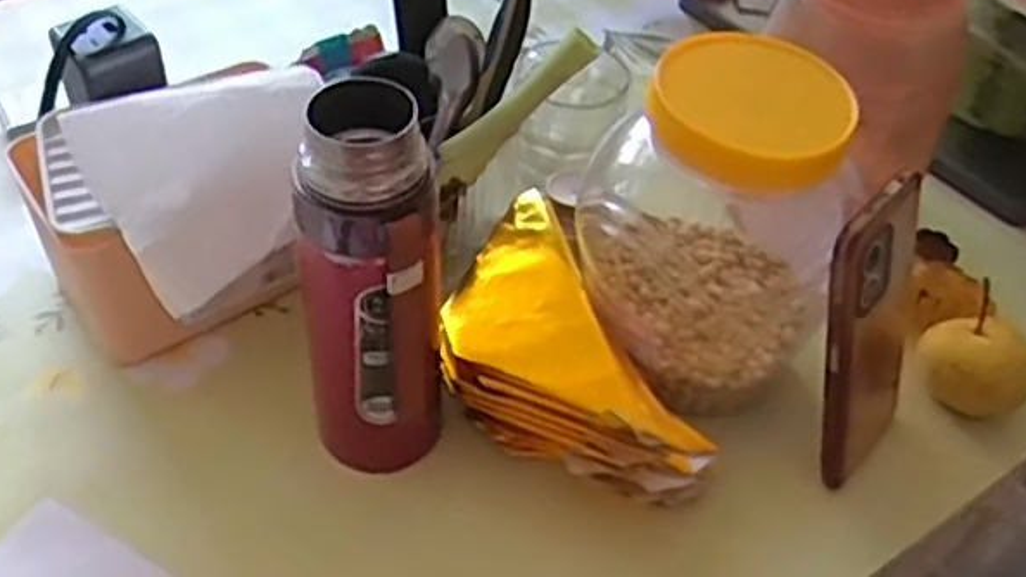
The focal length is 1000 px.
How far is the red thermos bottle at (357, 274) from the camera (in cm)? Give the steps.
Edge pixels: (355, 76), (385, 473)
Actual span ≈ 18.9 cm
Span in pixels = √((385 - 355)² + (473 - 76)²) = 398 px
Depth = focal length × actual span / span in pixels = 1000 × 18.9 / 398 = 47.5 cm
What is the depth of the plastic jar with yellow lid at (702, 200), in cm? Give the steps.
Edge pixels: (720, 32), (720, 412)
Actual span ≈ 20.6 cm
Span in pixels = 412 - 32 = 380 px
Depth = focal length × actual span / span in pixels = 1000 × 20.6 / 380 = 54.2 cm
